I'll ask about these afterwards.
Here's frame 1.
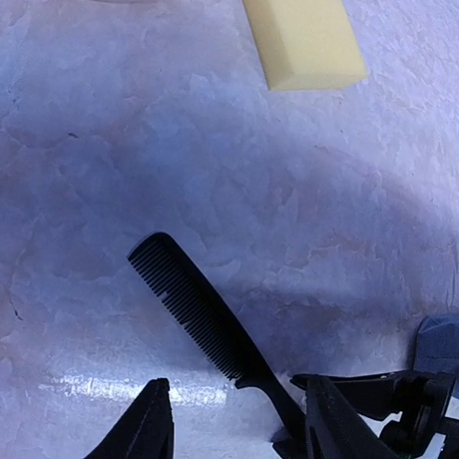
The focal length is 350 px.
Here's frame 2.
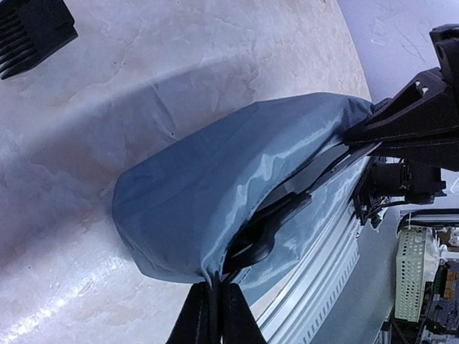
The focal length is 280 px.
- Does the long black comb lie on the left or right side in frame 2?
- Left
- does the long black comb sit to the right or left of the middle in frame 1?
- Left
